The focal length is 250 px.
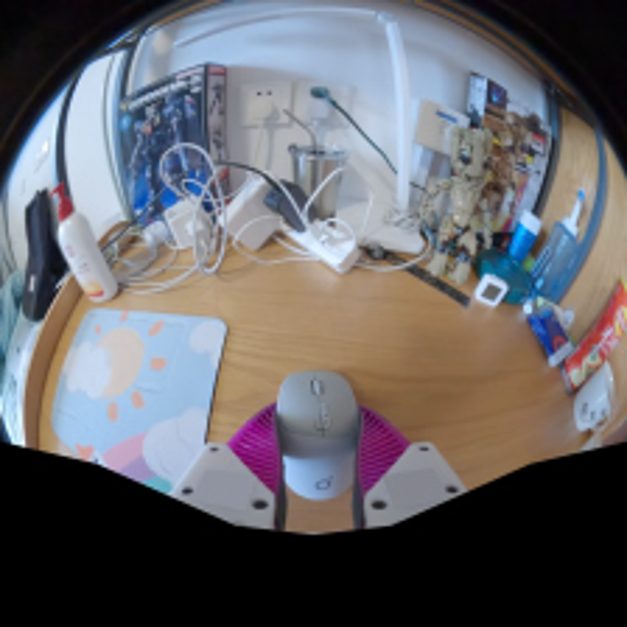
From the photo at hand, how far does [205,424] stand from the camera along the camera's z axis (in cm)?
18.4

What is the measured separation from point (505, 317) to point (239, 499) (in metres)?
0.392

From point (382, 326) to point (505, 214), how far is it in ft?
1.177

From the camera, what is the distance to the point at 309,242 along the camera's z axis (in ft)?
1.017

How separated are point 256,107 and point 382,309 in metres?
0.371

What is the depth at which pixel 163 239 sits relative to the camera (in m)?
0.351

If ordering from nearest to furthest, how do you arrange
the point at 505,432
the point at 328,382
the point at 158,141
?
the point at 328,382 < the point at 505,432 < the point at 158,141

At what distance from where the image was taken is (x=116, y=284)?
26.8cm

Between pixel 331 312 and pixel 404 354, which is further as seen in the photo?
pixel 331 312

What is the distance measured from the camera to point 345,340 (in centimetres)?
25.2

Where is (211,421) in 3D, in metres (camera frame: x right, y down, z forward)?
(-0.091, 0.096, 0.188)

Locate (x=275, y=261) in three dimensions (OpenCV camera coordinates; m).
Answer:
(-0.052, -0.069, 0.326)

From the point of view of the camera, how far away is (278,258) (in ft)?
1.084

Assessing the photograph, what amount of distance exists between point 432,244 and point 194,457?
0.406m

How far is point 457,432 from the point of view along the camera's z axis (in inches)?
7.31

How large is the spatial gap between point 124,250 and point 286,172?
1.107 feet

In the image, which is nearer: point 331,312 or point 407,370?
point 407,370

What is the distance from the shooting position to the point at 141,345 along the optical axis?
0.227m

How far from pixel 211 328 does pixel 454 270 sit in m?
0.339

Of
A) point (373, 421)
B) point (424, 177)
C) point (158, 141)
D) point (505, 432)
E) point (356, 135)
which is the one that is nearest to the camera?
point (373, 421)

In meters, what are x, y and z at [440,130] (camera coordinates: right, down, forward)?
(0.195, -0.281, 0.254)

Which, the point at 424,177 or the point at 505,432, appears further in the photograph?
the point at 424,177

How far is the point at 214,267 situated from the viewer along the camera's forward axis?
28.8 cm
